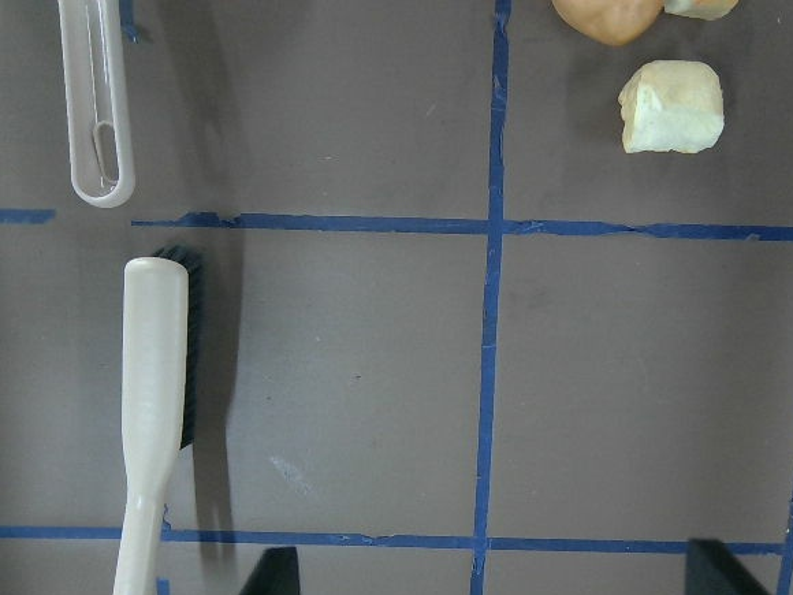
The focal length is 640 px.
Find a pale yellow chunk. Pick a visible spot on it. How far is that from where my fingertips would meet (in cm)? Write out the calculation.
Where the fingertips would meet: pixel (487, 557), depth ≈ 16.0 cm
Pale yellow chunk: pixel (673, 99), depth ≈ 37.7 cm
Forward = object depth - fingertip depth = 37.7 - 16.0 = 21.7 cm
Right of the fingertips ≈ 12.7 cm
Down from the fingertips ≈ -19.4 cm
Total distance = √(forward² + right² + down²) = √(21.7² + 12.7² + (-19.4)²) = 31.8 cm
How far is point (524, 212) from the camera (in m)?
0.433
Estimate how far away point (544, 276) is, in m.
0.443
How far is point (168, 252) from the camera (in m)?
0.439
